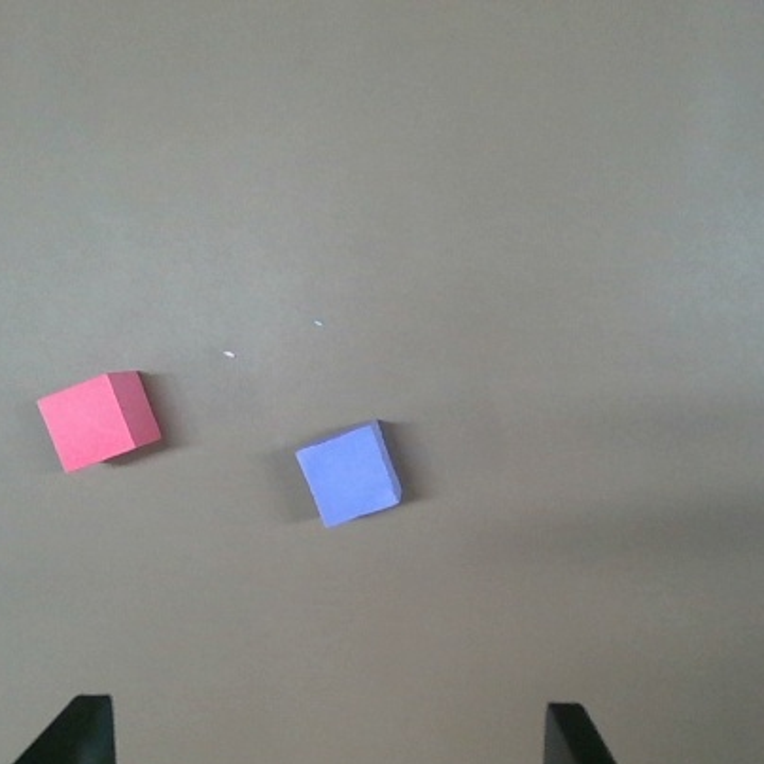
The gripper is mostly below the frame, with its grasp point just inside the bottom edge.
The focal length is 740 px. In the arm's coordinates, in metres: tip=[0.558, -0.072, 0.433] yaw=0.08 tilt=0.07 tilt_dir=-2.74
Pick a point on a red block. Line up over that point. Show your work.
Red block: at (99, 418)
Where the gripper would land: (395, 490)
Gap right in the picture ≈ -0.221 m
Gap up in the picture ≈ 0.056 m
Picture right, in the arm's axes = (cos(yaw), sin(yaw)) = (cos(0.08), sin(0.08)) = (0.997, 0.080)
Picture up, in the arm's axes = (-sin(yaw), cos(yaw)) = (-0.080, 0.997)
Move = gap right × picture right + gap up × picture up = -0.221 × (0.997, 0.080) + 0.056 × (-0.080, 0.997) = (-0.225, 0.038) m
Target = tip + move = (0.558, -0.072) + (-0.225, 0.038) = (0.333, -0.034) m
Distance to move = √((-0.225)² + 0.038²) = 0.228 m
Lined up already (within 0.02 m)? 0.228 ≥ 0.02, so no
